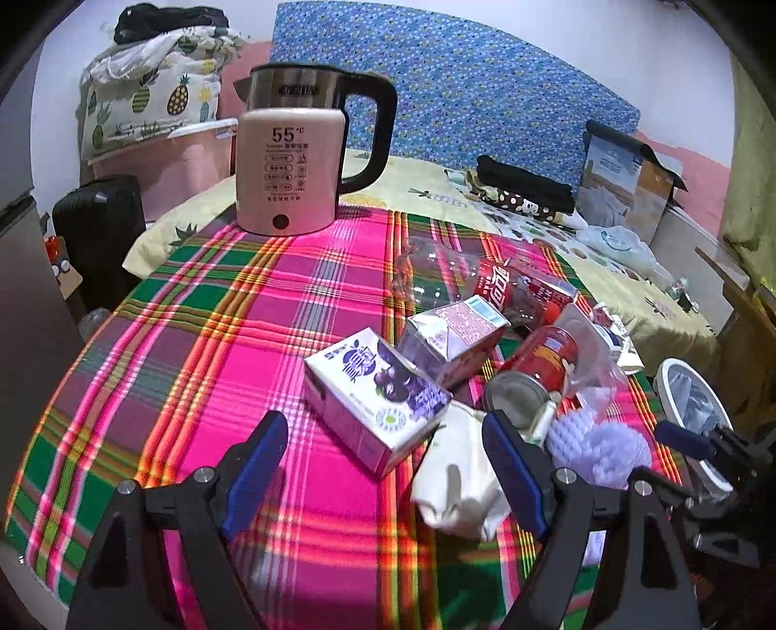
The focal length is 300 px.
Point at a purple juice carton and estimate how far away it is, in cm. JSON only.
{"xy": [374, 395], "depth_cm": 14.6}
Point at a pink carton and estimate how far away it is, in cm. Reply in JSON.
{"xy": [454, 337], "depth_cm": 16.7}
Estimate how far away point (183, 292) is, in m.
0.225
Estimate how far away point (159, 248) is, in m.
0.464
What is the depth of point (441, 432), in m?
0.160
